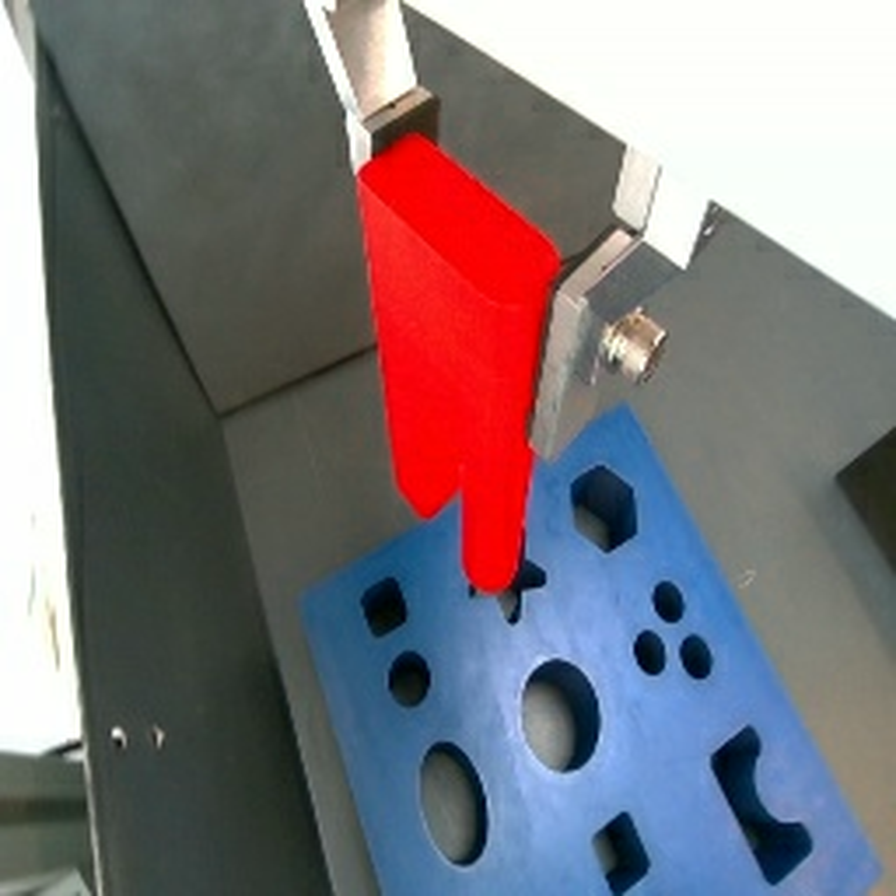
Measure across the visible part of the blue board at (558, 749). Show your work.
Physical span ≈ 22.6 cm
Edges: (373, 850), (754, 643)
Span in the image = √((754 - 373)² + (850 - 643)²) = 434 px
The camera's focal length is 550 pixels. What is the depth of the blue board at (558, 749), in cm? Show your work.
Distance from the camera = focal length · physical span / span in the image = 550 · 22.6 / 434 = 28.6 cm
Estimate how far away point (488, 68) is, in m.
0.398
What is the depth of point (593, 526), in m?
0.380
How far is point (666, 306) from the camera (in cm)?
45.8
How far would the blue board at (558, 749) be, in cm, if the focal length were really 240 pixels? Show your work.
Distance from the camera = focal length · physical span / span in the image = 240 · 22.6 / 434 = 12.5 cm
